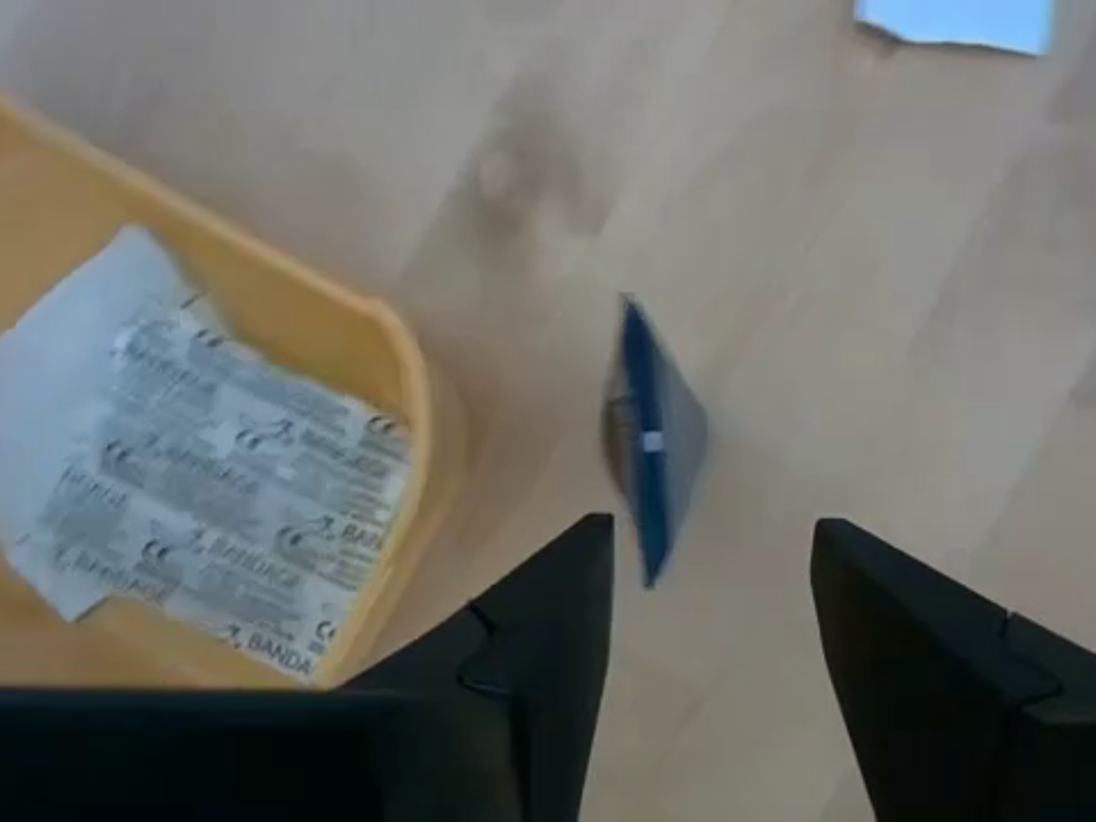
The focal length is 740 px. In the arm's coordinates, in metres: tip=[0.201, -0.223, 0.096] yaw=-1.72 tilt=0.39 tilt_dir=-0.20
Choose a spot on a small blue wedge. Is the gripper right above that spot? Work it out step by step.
Small blue wedge: pixel (654, 439)
Where the gripper would land: (672, 498)
Gap right in the picture: about -0.008 m
Gap up in the picture: about 0.016 m
Picture right, in the arm's axes = (cos(yaw), sin(yaw)) = (cos(-1.72), sin(-1.72)) = (-0.149, -0.989)
Picture up, in the arm's axes = (-sin(yaw), cos(yaw)) = (0.989, -0.149)
Move = gap right * picture right + gap up * picture up = -0.008 * (-0.149, -0.989) + 0.016 * (0.989, -0.149) = (0.017, 0.006) m
Goal = tip + move = (0.201, -0.223) + (0.017, 0.006) = (0.218, -0.217) m
Length of the move = sqrt(0.017^2 + 0.006^2) = 0.018 m
Lined up (within 0.02 m)? 0.018 < 0.02, so yes
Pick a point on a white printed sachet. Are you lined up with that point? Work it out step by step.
White printed sachet: pixel (179, 492)
Where the gripper would land: (672, 498)
Gap right in the picture: about -0.146 m
Gap up in the picture: about 0.001 m
Picture right, in the arm's axes = (cos(yaw), sin(yaw)) = (cos(-1.72), sin(-1.72)) = (-0.149, -0.989)
Picture up, in the arm's axes = (-sin(yaw), cos(yaw)) = (0.989, -0.149)
Move = gap right * picture right + gap up * picture up = -0.146 * (-0.149, -0.989) + 0.001 * (0.989, -0.149) = (0.023, 0.144) m
Goal = tip + move = (0.201, -0.223) + (0.023, 0.144) = (0.224, -0.079) m
Length of the move = sqrt(0.023^2 + 0.144^2) = 0.146 m
Lined up (within 0.02 m)? 0.146 >= 0.02, so no
